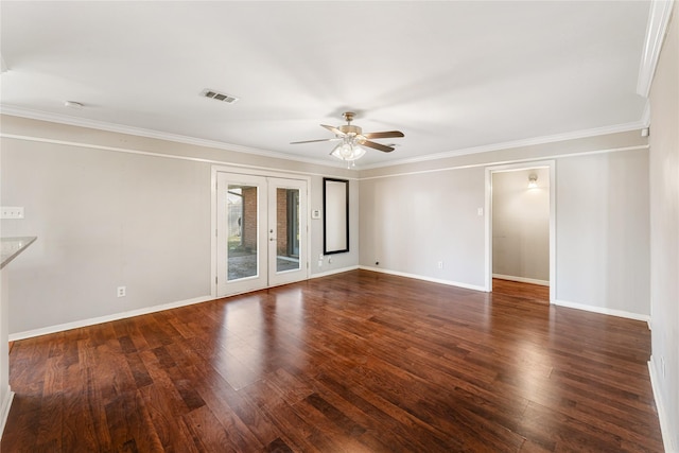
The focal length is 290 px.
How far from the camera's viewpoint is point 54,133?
3396mm

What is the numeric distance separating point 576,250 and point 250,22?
4.93 meters

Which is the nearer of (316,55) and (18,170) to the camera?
(316,55)

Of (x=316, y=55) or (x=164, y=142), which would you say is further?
(x=164, y=142)

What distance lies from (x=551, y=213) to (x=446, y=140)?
1.95 m

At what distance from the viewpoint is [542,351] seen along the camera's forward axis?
286 centimetres

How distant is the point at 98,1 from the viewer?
1.61m

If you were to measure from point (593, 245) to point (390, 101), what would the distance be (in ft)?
11.7

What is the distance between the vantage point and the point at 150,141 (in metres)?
4.04

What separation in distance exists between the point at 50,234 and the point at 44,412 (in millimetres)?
2216

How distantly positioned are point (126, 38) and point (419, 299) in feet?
14.9

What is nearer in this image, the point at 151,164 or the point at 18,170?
the point at 18,170

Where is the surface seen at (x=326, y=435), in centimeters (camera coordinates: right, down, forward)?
(-8, 132, 180)

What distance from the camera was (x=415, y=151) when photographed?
5.37m

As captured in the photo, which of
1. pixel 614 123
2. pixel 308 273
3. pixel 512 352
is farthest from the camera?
pixel 308 273

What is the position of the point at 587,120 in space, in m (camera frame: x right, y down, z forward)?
(3.13, -1.34, 3.61)

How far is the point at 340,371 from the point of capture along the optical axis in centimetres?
252

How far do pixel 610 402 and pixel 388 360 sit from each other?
164 centimetres

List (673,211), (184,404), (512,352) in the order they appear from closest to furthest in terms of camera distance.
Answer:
(673,211)
(184,404)
(512,352)

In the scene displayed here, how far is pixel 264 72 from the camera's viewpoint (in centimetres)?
240

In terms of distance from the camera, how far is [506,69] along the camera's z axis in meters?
2.35

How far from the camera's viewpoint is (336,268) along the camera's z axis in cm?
669

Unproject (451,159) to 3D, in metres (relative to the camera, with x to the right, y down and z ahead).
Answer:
(2.14, -1.28, 5.45)
